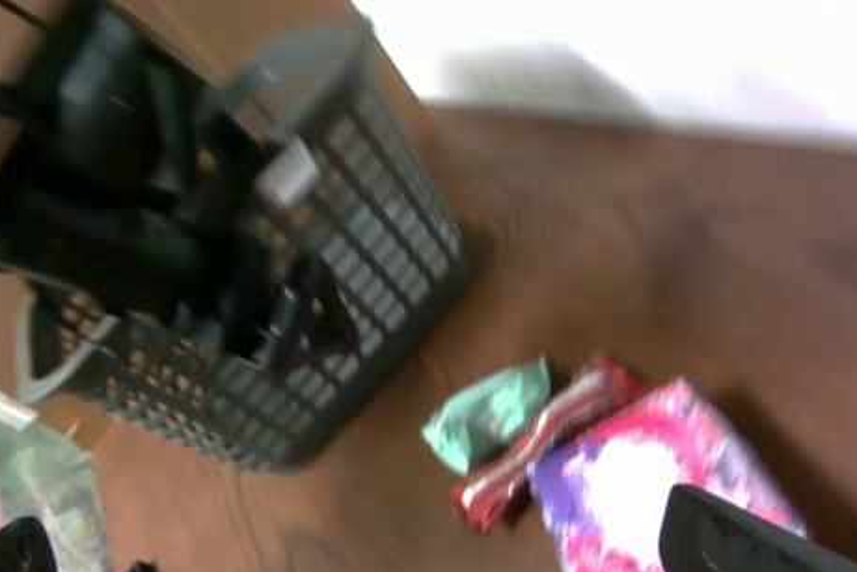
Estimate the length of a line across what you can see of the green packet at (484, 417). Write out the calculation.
True size: about 12.6 cm
Endpoints: (440, 459), (544, 360)
Size in pixels = sqrt((544 - 440)^2 + (459 - 360)^2) = 144 px
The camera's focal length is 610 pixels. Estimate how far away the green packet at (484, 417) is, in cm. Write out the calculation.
Distance = focal length * true size / size in pixels = 610 * 12.6 / 144 = 53.4 cm
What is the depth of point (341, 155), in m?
0.51
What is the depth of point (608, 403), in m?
0.45
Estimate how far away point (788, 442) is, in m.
0.38
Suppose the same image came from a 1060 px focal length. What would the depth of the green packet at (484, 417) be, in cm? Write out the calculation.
Distance = focal length * true size / size in pixels = 1060 * 12.6 / 144 = 92.8 cm
